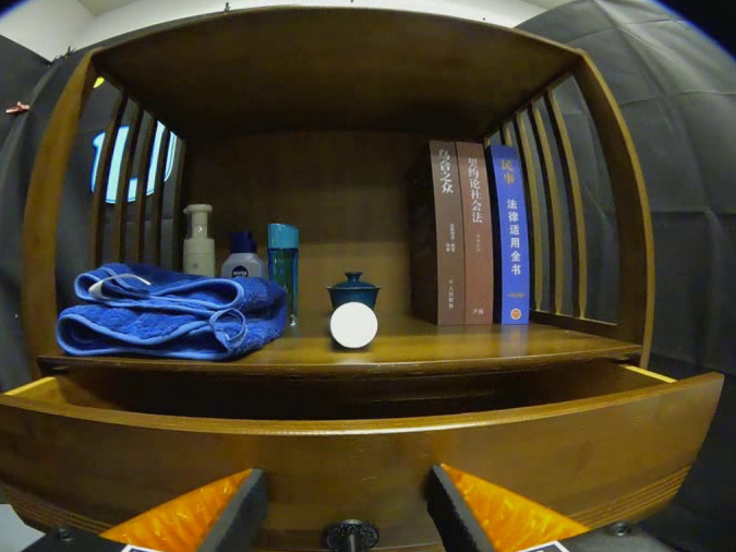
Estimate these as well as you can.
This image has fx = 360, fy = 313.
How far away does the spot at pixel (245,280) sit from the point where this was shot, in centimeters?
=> About 27.0cm.
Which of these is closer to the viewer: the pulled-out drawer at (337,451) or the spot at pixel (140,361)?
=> The pulled-out drawer at (337,451).
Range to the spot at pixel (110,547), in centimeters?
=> About 4.4cm.
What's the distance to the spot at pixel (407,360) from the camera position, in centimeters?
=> About 23.0cm.
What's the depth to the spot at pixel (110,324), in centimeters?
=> About 21.6cm.
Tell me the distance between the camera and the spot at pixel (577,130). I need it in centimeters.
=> About 83.5cm.
